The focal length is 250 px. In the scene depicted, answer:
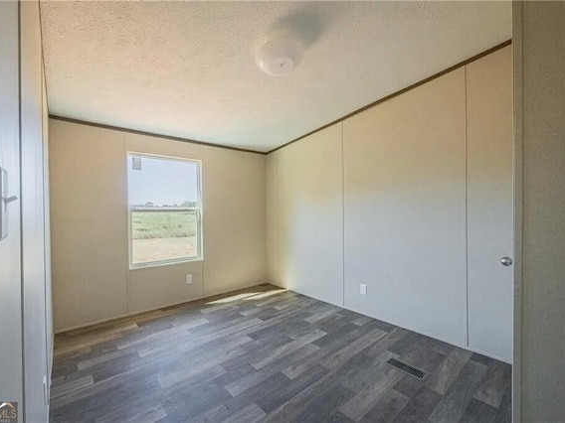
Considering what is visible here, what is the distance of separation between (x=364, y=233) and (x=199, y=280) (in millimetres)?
2449

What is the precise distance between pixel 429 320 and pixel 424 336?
0.55ft

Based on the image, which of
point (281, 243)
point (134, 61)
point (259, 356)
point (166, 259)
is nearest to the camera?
point (134, 61)

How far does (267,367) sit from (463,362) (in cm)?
162

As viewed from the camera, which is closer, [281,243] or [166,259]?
[166,259]

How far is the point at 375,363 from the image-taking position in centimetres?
215

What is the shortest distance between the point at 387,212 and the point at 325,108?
1.39 metres

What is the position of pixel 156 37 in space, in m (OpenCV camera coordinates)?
(-0.85, -1.17, 1.66)

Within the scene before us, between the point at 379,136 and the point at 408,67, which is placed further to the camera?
the point at 379,136

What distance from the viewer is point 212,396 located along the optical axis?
176cm

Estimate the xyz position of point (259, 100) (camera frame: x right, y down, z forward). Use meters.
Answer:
(-0.25, -1.16, 2.63)

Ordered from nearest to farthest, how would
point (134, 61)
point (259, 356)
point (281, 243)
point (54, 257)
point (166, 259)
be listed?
point (134, 61), point (259, 356), point (54, 257), point (166, 259), point (281, 243)

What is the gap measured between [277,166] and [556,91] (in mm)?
3748

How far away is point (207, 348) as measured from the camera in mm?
2371

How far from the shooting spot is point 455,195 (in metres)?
2.41

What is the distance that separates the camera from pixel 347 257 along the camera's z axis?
10.8 ft

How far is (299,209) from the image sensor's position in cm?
397

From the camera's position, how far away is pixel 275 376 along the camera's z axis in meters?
1.97

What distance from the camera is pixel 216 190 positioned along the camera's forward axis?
397cm

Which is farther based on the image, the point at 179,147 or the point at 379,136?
the point at 179,147

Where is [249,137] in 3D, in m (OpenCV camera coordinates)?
(-0.50, -1.11, 3.75)

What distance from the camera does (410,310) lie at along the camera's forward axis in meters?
2.72

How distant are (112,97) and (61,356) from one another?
243 cm
